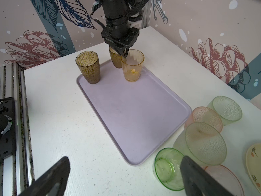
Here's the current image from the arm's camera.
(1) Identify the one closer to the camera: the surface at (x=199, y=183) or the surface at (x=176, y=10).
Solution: The surface at (x=199, y=183), it seems.
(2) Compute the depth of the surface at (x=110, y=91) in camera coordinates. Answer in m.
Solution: I'd say 0.43 m.
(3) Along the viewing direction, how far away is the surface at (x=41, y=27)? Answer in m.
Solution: I'd say 0.47 m.
